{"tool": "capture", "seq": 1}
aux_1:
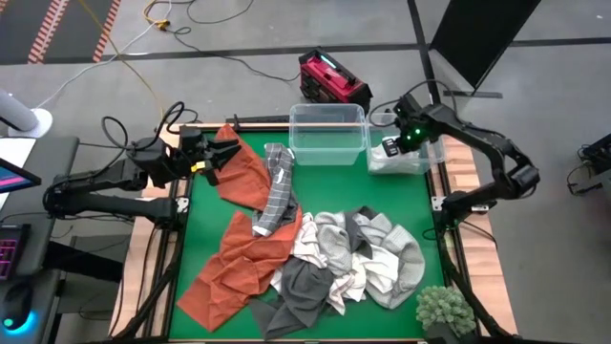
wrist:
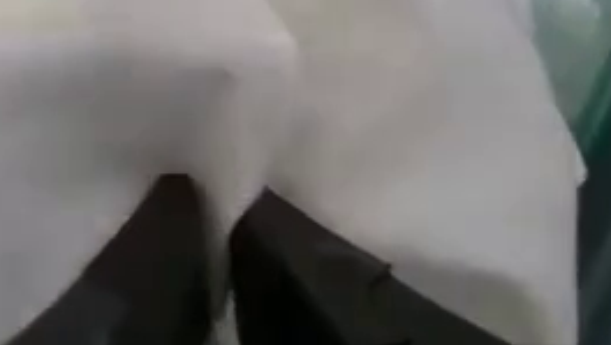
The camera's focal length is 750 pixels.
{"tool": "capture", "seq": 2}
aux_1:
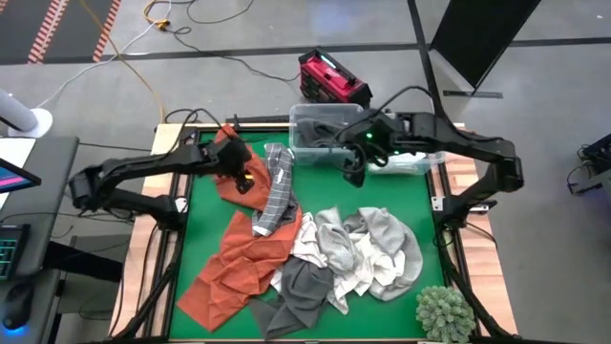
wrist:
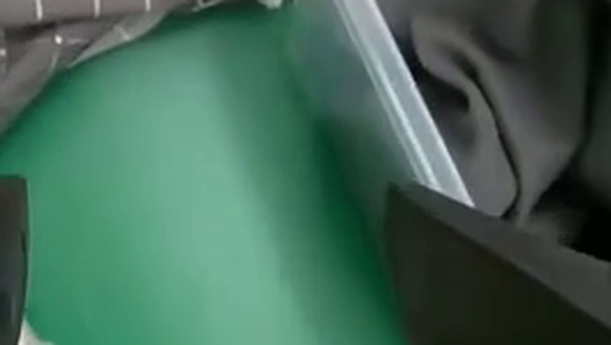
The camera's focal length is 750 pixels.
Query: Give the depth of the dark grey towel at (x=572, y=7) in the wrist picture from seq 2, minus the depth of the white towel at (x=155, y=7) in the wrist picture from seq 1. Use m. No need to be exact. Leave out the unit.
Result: 0.22
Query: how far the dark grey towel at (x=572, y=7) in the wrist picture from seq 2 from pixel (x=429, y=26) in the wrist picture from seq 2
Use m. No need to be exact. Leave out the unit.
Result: 0.06
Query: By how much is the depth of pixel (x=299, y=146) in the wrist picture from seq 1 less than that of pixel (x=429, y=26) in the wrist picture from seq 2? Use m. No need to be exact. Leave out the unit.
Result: 0.24
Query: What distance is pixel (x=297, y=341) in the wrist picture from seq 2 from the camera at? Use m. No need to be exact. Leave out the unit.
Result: 0.41
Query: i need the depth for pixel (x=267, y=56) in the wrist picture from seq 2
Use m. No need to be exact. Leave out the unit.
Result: 0.44
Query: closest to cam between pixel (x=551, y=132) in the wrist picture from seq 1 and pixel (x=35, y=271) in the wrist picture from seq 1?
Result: pixel (x=35, y=271) in the wrist picture from seq 1
